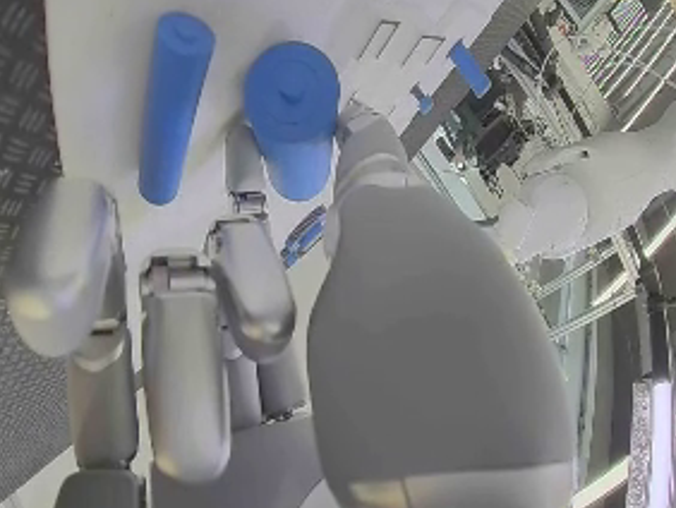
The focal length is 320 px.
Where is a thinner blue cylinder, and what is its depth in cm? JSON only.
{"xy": [173, 101], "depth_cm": 6.9}
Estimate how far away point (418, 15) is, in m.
0.15
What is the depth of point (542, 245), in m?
0.33
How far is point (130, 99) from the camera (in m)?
0.08
